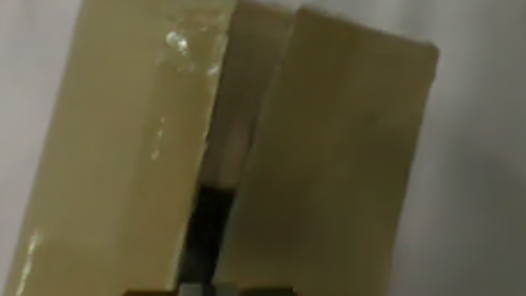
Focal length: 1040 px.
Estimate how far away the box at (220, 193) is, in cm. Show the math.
Actual size ≈ 10.6 cm
Edges: (42, 153), (393, 232)
Size in the image = √((393 − 42)² + (232 − 153)²) = 360 px
Distance from the camera = focal length × actual size / size in the image = 1040 × 10.6 / 360 = 30.6 cm
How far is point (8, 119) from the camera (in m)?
0.455
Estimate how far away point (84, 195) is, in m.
0.305
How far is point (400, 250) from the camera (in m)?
0.453
